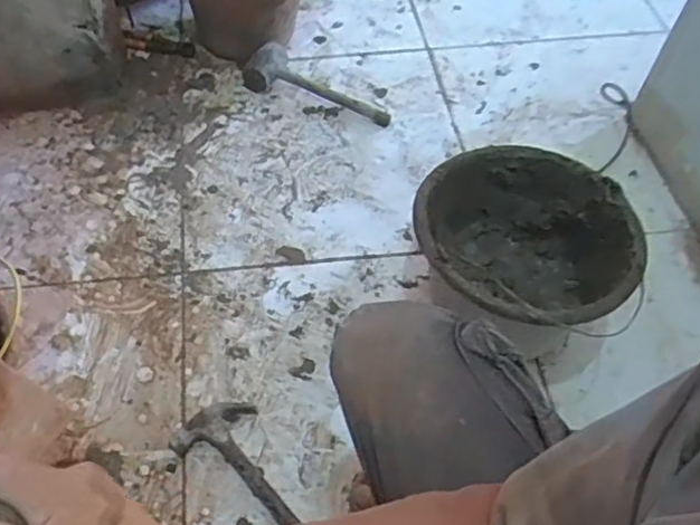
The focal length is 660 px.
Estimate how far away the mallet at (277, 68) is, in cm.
122.6
